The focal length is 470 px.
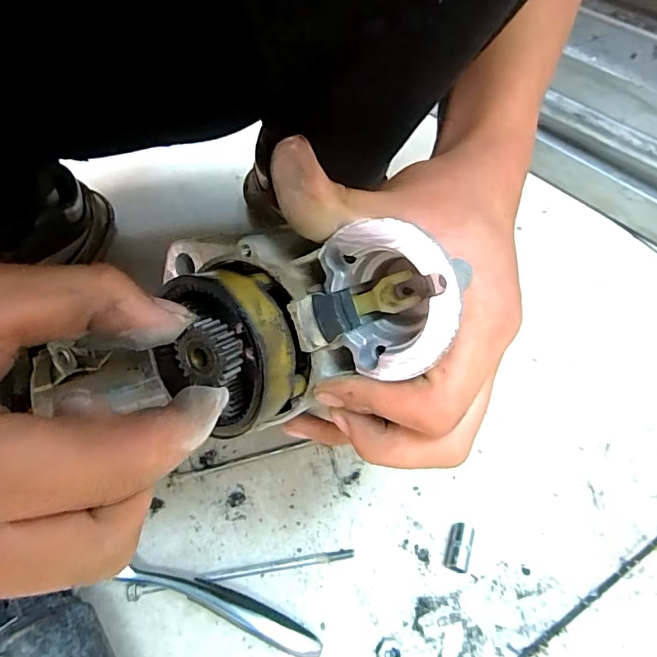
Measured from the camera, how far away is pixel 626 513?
11.62 inches

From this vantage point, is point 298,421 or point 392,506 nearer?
point 298,421

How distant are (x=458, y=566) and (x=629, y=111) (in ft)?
1.298

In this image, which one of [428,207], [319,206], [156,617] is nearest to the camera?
[319,206]

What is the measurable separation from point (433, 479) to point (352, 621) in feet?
0.311

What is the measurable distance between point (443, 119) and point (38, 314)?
18.4 centimetres

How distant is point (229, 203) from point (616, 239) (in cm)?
37.5

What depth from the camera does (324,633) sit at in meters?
0.254

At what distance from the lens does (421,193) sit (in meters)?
0.171

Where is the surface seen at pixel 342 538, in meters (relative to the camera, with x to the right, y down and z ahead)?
(0.009, 0.126, 0.283)

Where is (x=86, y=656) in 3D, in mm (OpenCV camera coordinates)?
(-109, 147, 212)

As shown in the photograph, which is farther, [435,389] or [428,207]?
[428,207]

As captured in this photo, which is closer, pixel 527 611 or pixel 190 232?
pixel 527 611

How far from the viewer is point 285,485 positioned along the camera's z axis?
0.302m

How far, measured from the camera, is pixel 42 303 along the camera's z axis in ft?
0.397

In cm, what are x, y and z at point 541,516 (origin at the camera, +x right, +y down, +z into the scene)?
(13.2, 11.7, 29.4)

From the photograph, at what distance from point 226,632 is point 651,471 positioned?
0.282m

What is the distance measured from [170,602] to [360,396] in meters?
0.195

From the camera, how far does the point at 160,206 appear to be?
1.502 feet

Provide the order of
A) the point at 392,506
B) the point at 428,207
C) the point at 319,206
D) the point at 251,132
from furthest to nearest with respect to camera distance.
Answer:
the point at 251,132 → the point at 392,506 → the point at 428,207 → the point at 319,206

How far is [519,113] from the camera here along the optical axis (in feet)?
0.662

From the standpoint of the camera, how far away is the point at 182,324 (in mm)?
139

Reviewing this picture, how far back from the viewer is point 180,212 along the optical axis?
0.456 metres
